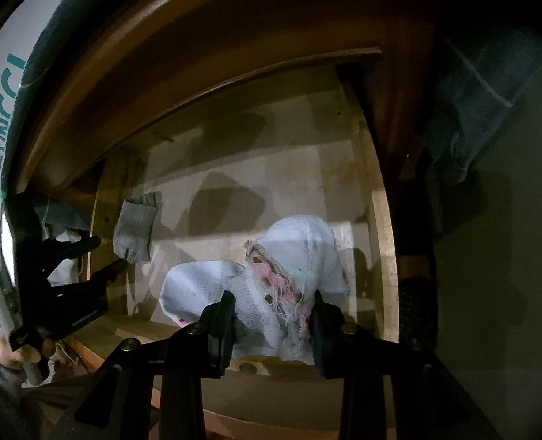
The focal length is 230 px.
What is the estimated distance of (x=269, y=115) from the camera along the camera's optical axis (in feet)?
0.86

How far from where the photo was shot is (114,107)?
10.6cm

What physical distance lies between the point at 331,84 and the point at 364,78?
0.11m

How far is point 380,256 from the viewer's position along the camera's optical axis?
12.5 cm

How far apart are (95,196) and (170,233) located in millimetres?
152

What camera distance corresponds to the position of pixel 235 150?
26.7 centimetres

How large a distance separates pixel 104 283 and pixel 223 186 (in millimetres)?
174

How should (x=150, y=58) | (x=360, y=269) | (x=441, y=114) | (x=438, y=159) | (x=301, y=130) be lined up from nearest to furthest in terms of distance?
(x=150, y=58) → (x=441, y=114) → (x=438, y=159) → (x=360, y=269) → (x=301, y=130)

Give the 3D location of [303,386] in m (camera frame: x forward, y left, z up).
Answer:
(0.106, -0.019, -0.098)

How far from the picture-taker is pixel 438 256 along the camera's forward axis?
0.28 m

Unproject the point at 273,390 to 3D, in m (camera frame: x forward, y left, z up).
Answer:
(0.104, -0.001, -0.098)

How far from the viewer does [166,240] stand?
10.82 inches

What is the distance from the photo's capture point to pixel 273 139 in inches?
9.91

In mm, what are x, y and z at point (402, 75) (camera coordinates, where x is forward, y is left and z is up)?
(94, -75, 84)

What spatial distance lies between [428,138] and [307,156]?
12.5cm

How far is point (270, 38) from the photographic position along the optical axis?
0.08 m

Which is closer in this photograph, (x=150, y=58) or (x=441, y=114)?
(x=150, y=58)

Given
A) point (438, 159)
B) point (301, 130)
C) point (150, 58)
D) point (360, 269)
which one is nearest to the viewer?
point (150, 58)

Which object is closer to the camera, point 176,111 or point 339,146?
point 176,111

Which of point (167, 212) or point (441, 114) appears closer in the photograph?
point (441, 114)

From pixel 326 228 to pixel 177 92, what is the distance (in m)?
0.12

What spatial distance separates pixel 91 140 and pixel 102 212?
18.0cm

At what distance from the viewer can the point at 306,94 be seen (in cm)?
25.0
